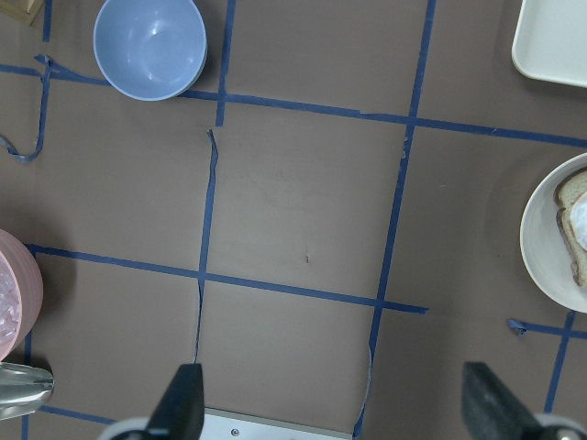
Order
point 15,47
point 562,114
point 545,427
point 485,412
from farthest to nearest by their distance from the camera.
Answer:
1. point 15,47
2. point 562,114
3. point 485,412
4. point 545,427

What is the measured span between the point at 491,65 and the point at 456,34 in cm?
5.6

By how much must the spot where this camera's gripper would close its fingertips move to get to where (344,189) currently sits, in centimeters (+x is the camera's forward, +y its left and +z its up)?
(38.6, -4.8, 9.7)

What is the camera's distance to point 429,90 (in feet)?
1.71

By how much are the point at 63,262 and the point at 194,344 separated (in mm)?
217

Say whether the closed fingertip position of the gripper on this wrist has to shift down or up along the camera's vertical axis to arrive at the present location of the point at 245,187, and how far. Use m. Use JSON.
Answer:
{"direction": "up", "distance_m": 0.100}

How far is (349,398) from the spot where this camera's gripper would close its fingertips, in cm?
46.6

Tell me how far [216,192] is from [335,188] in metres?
0.16

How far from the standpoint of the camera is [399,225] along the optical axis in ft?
1.79

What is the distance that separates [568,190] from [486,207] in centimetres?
9.2

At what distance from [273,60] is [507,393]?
489mm

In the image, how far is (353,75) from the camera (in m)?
0.53

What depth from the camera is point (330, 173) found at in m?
0.55

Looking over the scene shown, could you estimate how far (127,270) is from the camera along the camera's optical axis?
588 mm

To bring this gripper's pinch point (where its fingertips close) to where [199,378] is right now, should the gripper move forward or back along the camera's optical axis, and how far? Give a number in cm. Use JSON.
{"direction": "back", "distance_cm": 2.2}

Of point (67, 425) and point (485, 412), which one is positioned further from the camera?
point (67, 425)

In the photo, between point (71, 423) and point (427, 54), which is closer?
point (427, 54)

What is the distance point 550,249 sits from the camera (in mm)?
528

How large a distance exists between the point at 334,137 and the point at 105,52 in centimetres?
29.8

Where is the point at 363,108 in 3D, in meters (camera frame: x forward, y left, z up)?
(0.531, -0.083, 0.139)

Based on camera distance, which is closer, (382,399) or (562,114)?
(562,114)

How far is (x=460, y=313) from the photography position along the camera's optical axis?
55.3cm

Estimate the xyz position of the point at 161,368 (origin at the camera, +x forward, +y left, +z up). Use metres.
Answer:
(0.603, 0.193, -0.213)

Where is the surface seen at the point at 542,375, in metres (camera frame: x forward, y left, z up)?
(0.555, -0.321, -0.205)

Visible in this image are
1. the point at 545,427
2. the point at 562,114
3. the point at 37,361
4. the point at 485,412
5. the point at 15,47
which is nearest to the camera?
the point at 545,427

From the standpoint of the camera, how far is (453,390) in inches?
22.37

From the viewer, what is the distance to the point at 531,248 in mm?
525
